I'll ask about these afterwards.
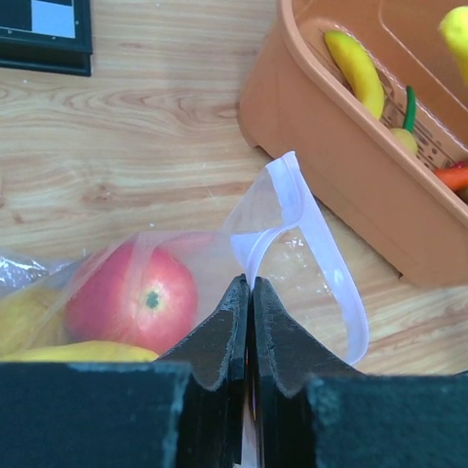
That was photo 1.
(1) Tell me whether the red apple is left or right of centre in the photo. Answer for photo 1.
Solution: left
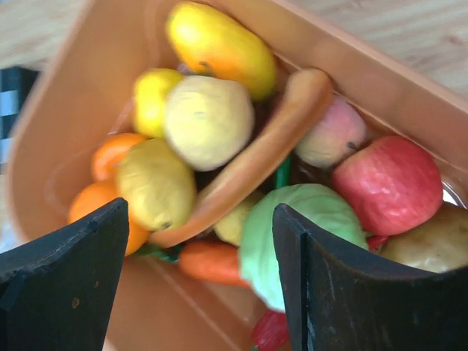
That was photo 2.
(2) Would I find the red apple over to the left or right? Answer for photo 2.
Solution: right
